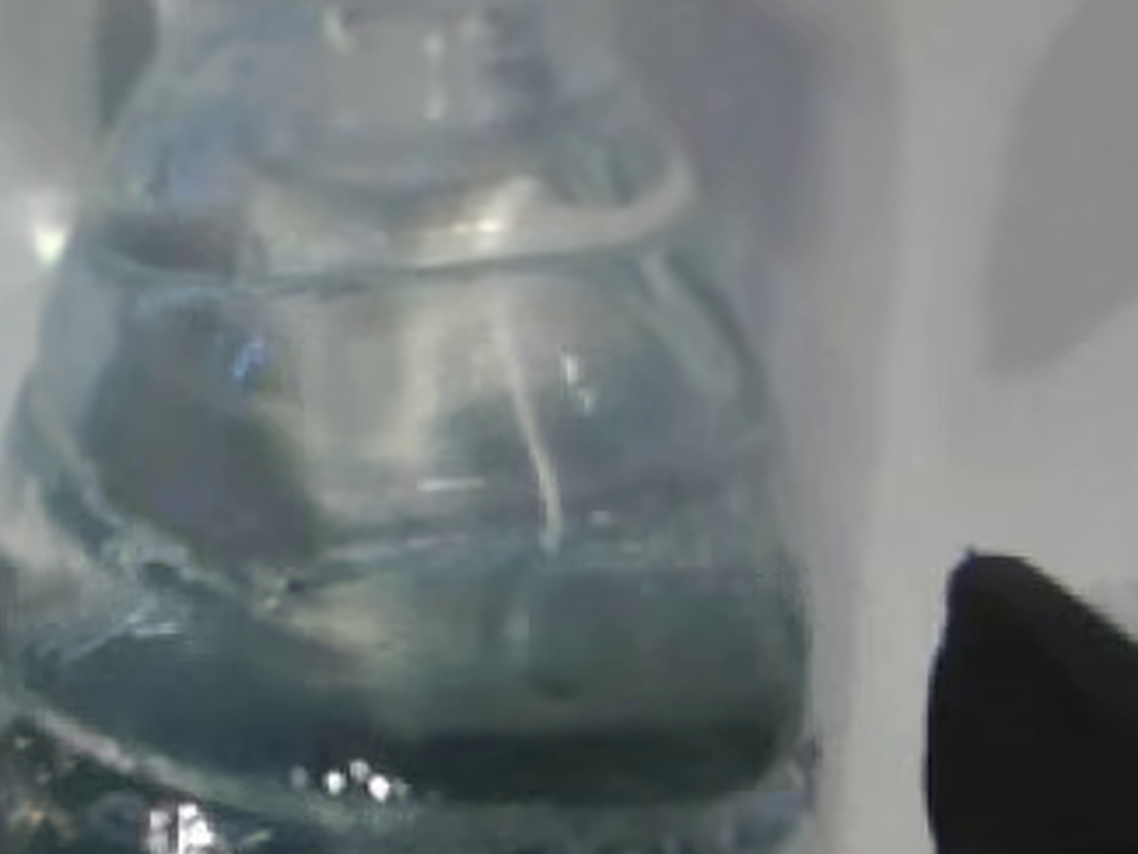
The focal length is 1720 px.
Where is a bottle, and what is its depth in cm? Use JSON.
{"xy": [390, 715], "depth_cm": 12.8}
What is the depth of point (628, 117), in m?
0.134
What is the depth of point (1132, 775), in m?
0.090
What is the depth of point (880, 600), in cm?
15.1
